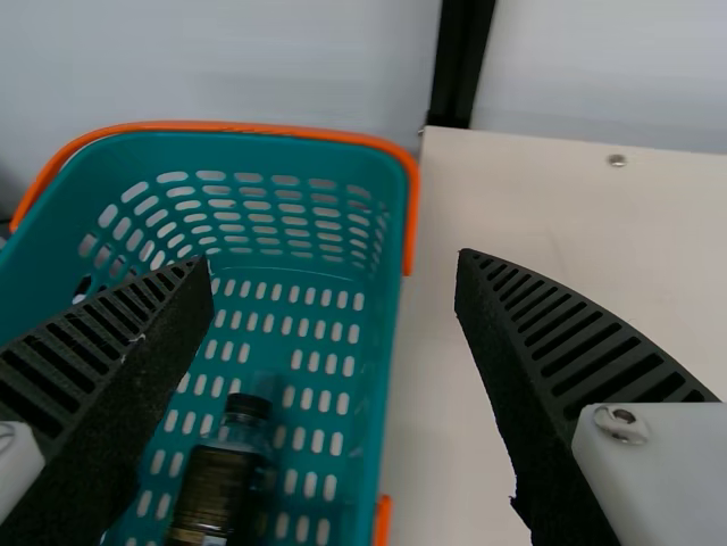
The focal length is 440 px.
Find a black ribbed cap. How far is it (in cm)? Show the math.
Location: (248, 404)
Endpoints: (226, 401), (270, 409)
Size in the image = √((270 - 226)² + (409 - 401)²) = 45 px
Physical size ≈ 4.0 cm
Depth = focal length · physical size / size in the image = 440 · 4.0 / 45 = 39.1 cm
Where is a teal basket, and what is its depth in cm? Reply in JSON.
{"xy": [297, 221], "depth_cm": 44.6}
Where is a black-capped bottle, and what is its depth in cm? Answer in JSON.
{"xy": [225, 484], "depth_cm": 33.7}
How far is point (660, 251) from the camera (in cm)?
35.1
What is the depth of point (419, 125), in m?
0.50
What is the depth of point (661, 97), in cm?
41.2
